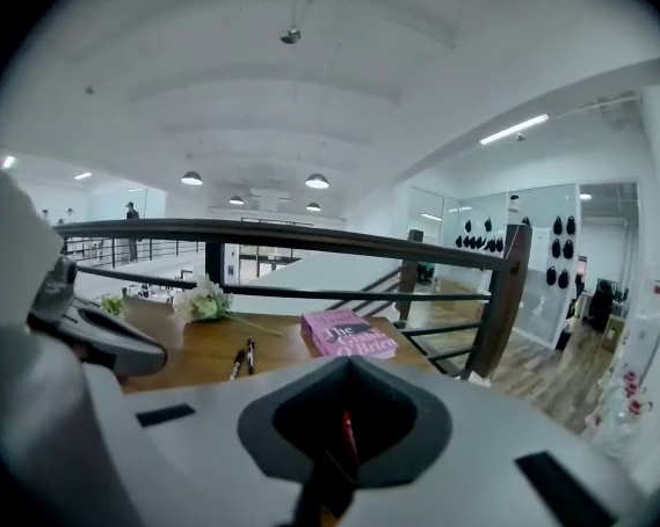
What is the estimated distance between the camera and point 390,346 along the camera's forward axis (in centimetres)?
35.0

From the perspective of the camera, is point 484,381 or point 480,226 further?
point 480,226

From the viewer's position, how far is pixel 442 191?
3380 millimetres

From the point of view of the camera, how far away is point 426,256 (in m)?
0.660

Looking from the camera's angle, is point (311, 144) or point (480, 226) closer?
point (480, 226)

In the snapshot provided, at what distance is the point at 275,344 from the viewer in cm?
38.2

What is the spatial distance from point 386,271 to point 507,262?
1.576m

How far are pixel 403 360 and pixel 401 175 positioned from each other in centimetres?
294.8

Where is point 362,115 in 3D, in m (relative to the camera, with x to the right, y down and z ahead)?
(0.569, -2.942, 2.815)

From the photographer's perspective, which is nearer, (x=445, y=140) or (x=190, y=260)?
(x=445, y=140)

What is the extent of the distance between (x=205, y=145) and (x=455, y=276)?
669.7cm

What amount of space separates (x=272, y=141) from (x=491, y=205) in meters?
5.061

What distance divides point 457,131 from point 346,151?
10.642 feet

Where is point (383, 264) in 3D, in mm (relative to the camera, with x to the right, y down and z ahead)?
(726, 14, 2296)

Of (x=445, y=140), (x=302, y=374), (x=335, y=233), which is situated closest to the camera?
(x=302, y=374)

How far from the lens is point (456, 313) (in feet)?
8.986

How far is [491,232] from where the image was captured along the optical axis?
2554mm

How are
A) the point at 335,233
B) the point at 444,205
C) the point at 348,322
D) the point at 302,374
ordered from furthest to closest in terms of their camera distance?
the point at 444,205, the point at 335,233, the point at 348,322, the point at 302,374

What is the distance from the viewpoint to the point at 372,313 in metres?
2.244

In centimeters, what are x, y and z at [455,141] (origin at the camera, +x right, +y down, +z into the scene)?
(124.4, -127.4, 131.2)

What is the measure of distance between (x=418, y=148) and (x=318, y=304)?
96.77 inches

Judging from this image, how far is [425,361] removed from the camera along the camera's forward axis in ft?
1.091

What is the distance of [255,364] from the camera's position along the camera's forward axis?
0.307 metres
